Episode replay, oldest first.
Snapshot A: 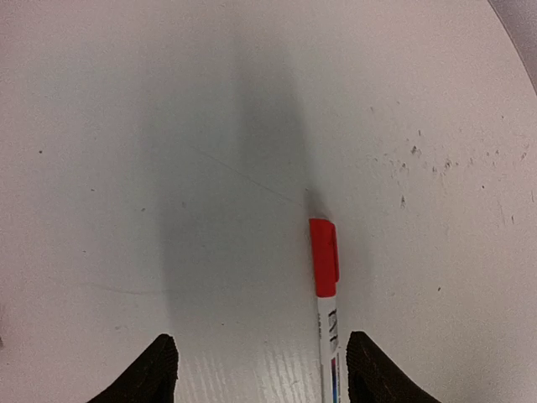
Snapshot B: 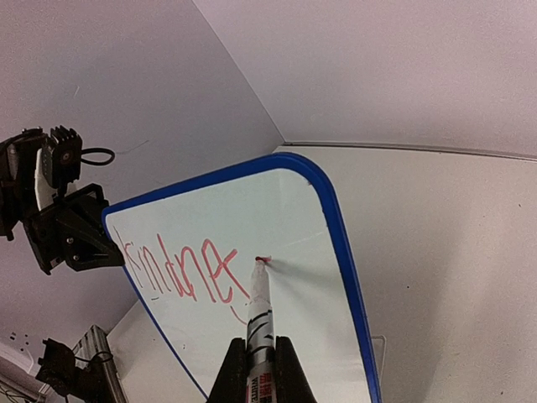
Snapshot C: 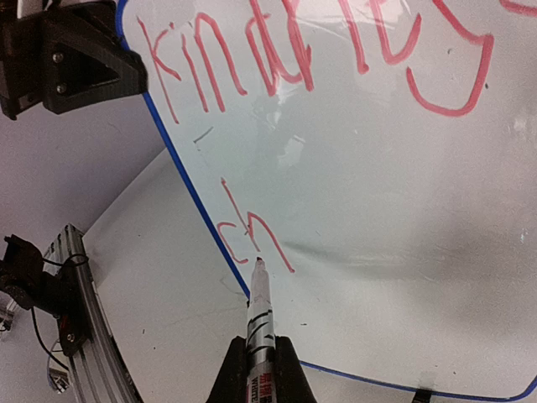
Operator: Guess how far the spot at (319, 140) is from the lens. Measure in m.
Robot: 0.107 metres.
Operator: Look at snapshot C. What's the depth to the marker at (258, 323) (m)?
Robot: 0.100 metres.
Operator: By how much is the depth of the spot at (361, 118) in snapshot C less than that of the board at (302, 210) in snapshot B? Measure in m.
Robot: 0.025 metres.
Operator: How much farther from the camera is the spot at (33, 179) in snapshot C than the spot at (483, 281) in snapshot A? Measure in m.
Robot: 0.298 metres.
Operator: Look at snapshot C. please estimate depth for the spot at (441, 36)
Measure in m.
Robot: 0.064 metres.
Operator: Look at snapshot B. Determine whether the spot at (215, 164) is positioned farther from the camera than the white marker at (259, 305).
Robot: Yes.
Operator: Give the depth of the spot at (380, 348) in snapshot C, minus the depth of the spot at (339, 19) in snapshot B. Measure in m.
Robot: -0.279 metres.
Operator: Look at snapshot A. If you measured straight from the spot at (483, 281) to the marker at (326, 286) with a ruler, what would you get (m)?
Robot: 0.115 metres.
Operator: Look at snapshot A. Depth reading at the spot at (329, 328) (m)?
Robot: 0.153 metres.
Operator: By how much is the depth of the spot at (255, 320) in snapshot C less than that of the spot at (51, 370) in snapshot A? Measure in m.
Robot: 0.053 metres.
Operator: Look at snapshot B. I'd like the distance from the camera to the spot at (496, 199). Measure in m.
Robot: 0.328 metres.
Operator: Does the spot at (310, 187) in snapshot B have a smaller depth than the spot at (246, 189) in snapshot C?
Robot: Yes.
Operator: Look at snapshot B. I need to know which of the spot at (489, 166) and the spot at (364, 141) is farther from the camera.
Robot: The spot at (364, 141).
